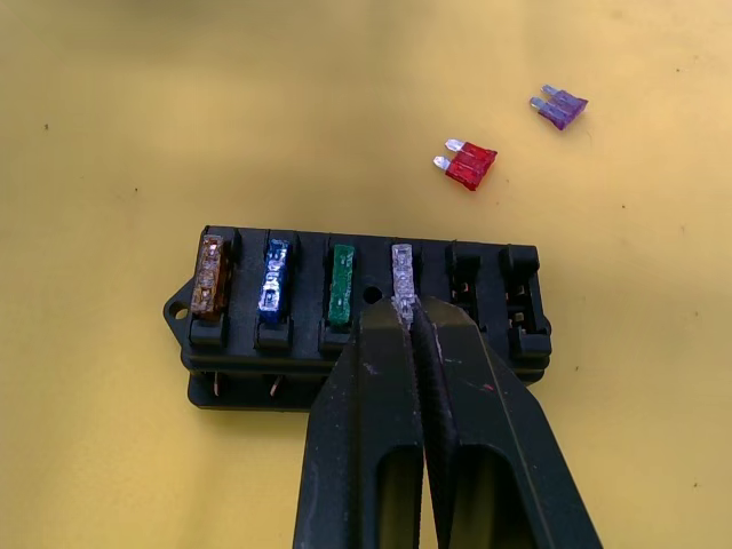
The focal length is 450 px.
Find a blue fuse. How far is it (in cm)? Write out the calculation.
Position in the image: (272, 297)
Endpoints: (268, 323), (281, 241)
Size in pixels = sqrt((281 - 268)^2 + (323 - 241)^2) = 83 px
Real size ≈ 2.1 cm
Depth = focal length * real size / size in pixels = 450 * 2.1 / 83 = 11.4 cm
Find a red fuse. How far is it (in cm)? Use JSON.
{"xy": [471, 162], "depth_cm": 15.4}
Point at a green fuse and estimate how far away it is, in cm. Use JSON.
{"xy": [339, 311], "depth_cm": 10.9}
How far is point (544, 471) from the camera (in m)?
0.06
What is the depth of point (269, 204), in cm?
14.1
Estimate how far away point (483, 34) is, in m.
0.18
